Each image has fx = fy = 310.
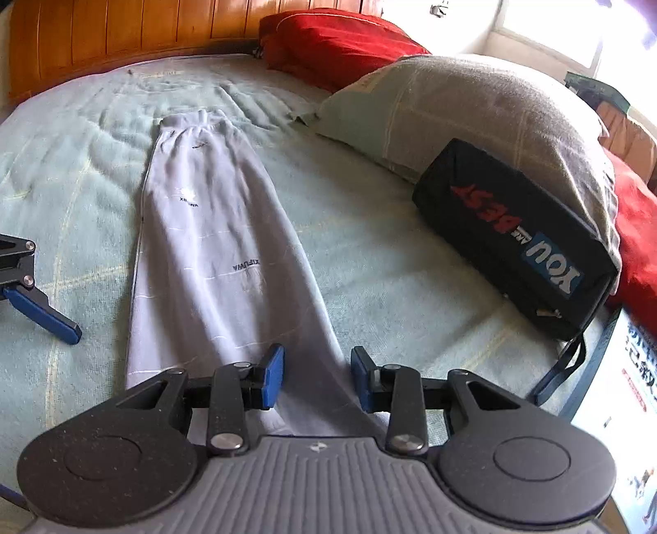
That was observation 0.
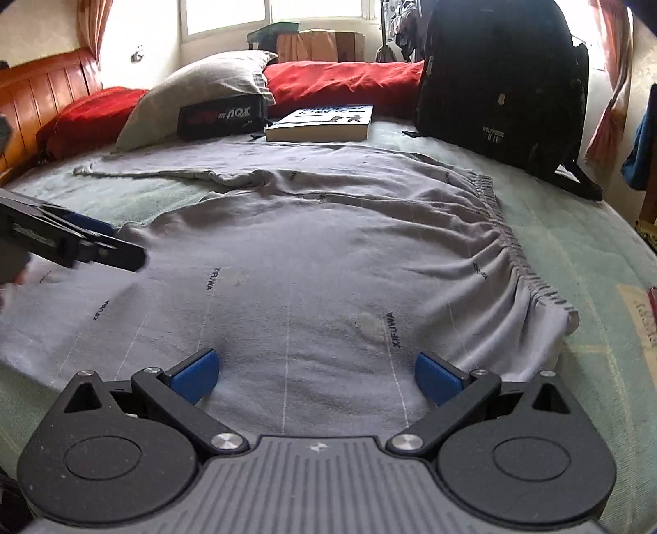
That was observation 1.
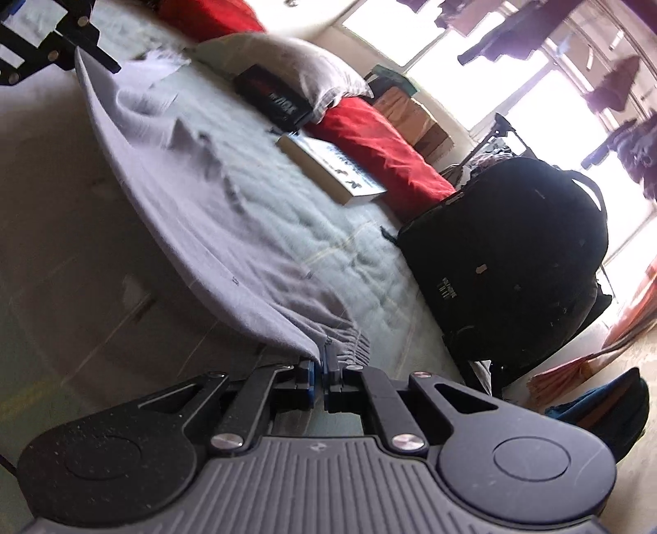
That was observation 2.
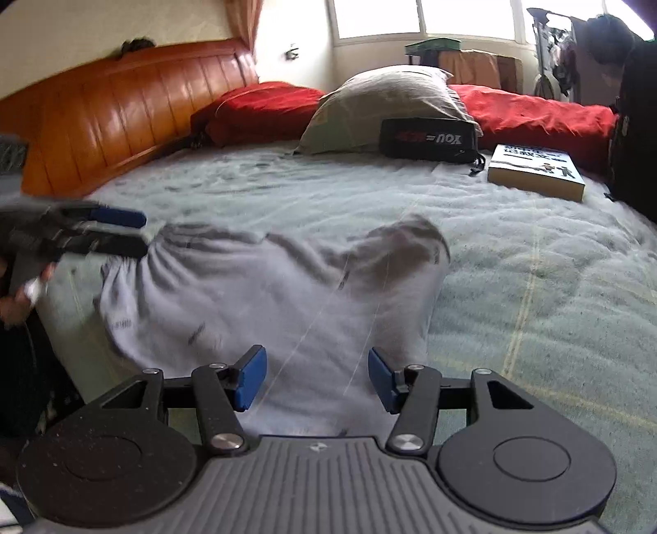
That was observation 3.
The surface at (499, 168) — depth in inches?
17.0 in
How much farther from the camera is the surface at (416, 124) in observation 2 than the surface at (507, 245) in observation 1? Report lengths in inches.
54.2 in
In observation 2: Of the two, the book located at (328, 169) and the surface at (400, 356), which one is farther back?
The book located at (328, 169)
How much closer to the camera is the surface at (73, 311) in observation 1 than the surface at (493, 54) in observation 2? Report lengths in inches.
40.1 in
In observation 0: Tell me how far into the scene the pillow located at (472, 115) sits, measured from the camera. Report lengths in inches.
10.5 in
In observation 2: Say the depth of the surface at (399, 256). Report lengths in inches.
22.6 in
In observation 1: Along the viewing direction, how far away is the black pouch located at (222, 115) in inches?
22.5 in
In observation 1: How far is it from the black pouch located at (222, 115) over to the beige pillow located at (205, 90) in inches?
4.4 in
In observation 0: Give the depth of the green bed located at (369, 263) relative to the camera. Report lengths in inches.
8.9 in
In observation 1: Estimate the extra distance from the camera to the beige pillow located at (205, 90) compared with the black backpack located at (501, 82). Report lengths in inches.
7.8 in
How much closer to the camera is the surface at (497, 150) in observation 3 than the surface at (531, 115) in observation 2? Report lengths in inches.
47.7 in
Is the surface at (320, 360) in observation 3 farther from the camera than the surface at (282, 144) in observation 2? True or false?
False
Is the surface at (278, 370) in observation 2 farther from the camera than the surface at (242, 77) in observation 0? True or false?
False
